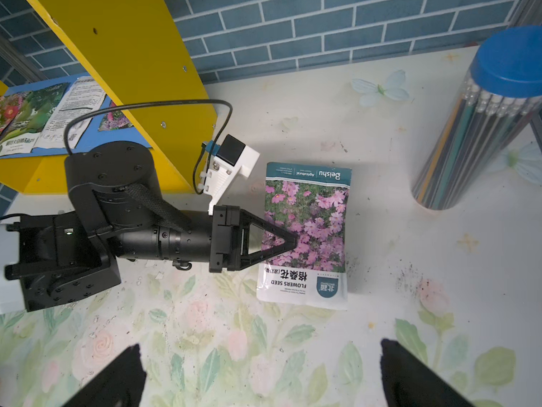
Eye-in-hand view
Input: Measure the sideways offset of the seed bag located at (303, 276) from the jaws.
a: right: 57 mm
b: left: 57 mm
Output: a
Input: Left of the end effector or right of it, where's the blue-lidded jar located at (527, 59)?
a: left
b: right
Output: b
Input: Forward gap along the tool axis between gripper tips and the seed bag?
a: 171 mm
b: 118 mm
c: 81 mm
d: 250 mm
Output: a
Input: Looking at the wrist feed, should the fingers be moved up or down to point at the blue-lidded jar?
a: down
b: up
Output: b
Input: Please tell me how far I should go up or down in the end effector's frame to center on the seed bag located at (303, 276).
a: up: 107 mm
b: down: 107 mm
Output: b
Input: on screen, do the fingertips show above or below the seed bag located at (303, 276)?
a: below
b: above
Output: a
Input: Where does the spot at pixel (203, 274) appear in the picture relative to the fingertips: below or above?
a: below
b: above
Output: b
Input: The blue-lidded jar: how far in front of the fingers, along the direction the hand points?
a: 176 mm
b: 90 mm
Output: a
